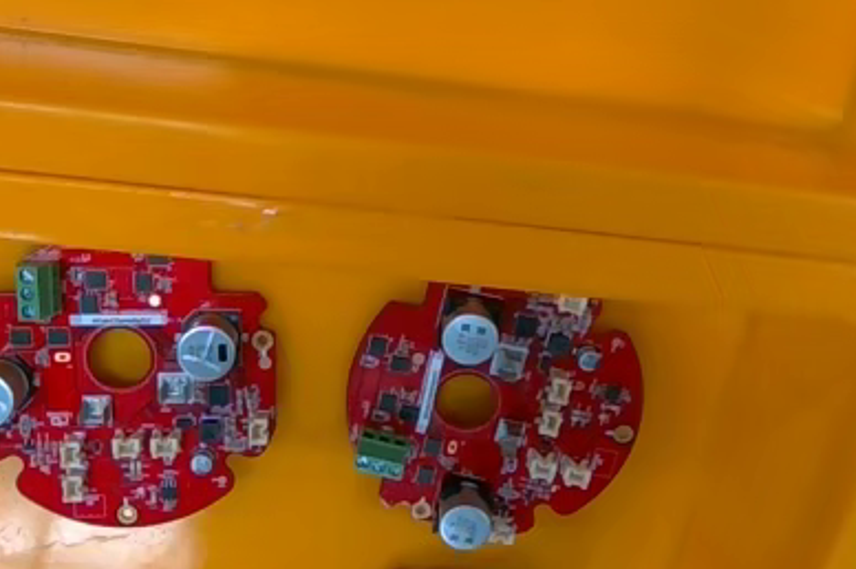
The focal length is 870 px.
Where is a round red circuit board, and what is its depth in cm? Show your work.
Position in the image: (561, 409)
Opposite edges: (349, 403), (637, 427)
Size in the image = √((637 - 349)² + (427 - 403)²) = 289 px
Physical size ≈ 9.0 cm
Depth = focal length · physical size / size in the image = 870 · 9.0 / 289 = 27.1 cm
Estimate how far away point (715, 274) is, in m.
0.197
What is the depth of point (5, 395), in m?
0.240
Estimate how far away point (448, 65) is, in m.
0.240
